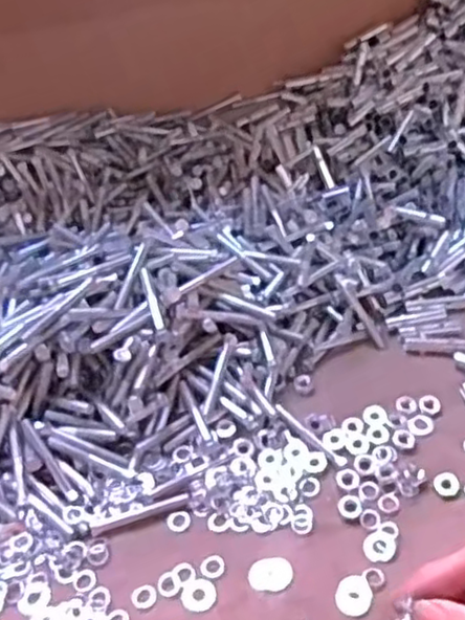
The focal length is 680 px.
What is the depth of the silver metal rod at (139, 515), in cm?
39.6
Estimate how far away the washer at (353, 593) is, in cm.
35.4
